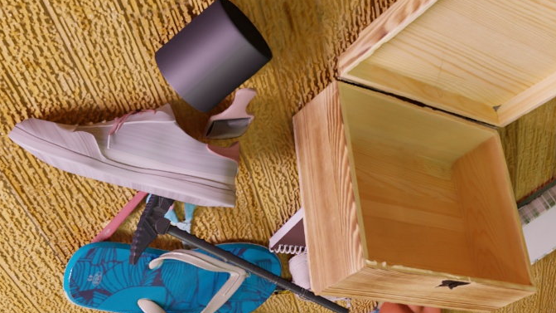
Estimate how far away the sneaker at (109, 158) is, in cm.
80.1
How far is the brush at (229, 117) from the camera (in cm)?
82.0
